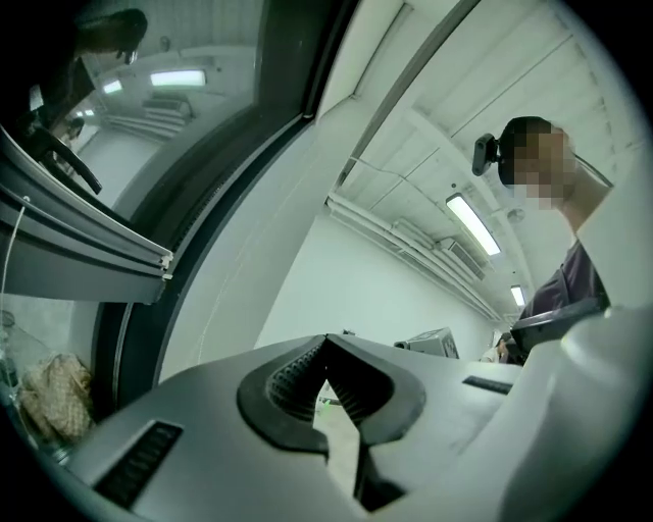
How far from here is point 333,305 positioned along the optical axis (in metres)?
1.903

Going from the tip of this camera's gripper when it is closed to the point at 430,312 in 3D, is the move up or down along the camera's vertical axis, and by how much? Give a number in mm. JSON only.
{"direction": "down", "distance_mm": 851}

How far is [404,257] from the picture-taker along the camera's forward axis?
7.412 feet

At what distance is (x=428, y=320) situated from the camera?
2.246m

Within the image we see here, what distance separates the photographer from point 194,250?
0.320 m

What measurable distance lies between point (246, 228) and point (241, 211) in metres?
0.061

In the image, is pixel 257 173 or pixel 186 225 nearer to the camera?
pixel 186 225

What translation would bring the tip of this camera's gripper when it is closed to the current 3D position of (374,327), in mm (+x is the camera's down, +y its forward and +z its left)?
(884, 1868, -667)

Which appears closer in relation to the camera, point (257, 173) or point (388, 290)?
point (257, 173)

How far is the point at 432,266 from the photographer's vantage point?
7.008 feet

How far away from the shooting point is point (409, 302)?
221.5cm

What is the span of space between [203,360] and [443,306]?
333.6cm

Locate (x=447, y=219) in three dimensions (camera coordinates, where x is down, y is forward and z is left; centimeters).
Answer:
(-52.5, 165.2, -156.2)

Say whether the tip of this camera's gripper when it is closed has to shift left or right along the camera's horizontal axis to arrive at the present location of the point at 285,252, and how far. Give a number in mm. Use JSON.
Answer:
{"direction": "left", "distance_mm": 123}

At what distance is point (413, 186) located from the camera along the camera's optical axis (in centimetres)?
148.0

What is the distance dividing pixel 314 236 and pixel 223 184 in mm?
1719

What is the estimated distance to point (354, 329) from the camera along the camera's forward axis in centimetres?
189.7

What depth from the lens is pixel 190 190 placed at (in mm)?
277

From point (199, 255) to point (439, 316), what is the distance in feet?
10.736

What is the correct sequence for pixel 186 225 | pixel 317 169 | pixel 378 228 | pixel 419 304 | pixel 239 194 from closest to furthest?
pixel 186 225
pixel 239 194
pixel 317 169
pixel 378 228
pixel 419 304

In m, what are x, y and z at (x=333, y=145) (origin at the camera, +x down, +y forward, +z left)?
(-0.509, 0.586, -0.031)

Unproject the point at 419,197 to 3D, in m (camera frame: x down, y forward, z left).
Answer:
(-0.744, 1.575, -1.101)

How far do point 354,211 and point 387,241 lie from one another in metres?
0.705

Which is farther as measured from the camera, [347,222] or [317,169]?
[347,222]

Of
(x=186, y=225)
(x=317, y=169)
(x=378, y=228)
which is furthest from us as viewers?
(x=378, y=228)

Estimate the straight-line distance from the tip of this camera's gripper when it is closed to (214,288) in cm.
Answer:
38.3

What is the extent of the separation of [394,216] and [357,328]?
1629mm
